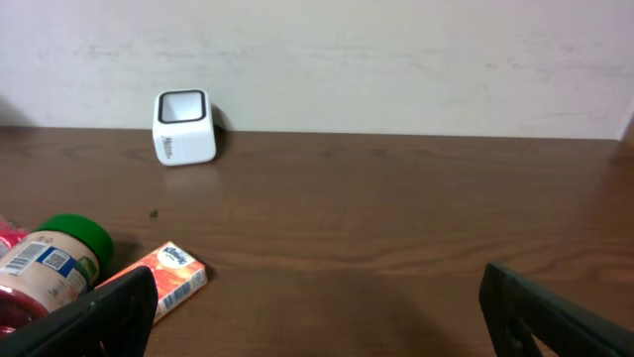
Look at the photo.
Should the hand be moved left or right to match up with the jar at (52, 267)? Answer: Left
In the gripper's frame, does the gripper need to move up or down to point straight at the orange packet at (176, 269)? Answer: Down
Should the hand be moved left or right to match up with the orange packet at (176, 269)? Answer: Left
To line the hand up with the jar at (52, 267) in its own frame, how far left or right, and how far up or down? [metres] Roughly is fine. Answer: 0.20 metres left / 0.09 metres down
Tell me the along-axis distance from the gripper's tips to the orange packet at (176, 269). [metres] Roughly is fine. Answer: 0.15 metres
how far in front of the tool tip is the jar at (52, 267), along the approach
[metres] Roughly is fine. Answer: 0.12 metres
